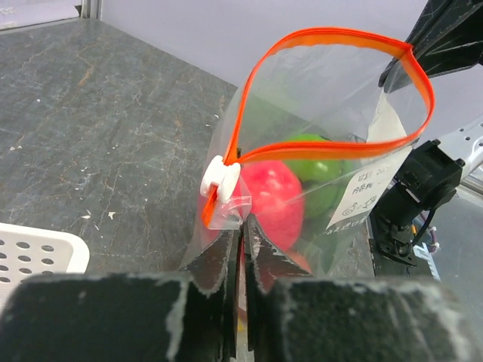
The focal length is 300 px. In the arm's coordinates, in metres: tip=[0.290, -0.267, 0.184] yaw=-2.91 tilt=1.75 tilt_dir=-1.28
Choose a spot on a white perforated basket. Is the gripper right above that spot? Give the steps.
White perforated basket: at (31, 252)
Spot straight below the gripper: (176, 348)
Offset right in the image ≈ -0.120 m
Offset up in the image ≈ 0.024 m
Image right, in the arm's axes = (cos(yaw), sin(yaw)) = (cos(-2.91), sin(-2.91)) = (-0.973, -0.230)
Image up, in the arm's axes = (-sin(yaw), cos(yaw)) = (0.230, -0.973)
Move = offset right × image right + offset up × image up = -0.120 × (-0.973, -0.230) + 0.024 × (0.230, -0.973) = (0.122, 0.004) m
Target = tip + move = (0.290, -0.267) + (0.122, 0.004) = (0.412, -0.263) m
Distance to move = √(0.122² + 0.004²) = 0.122 m
Lined up (within 0.02 m)? 0.122 ≥ 0.02, so no
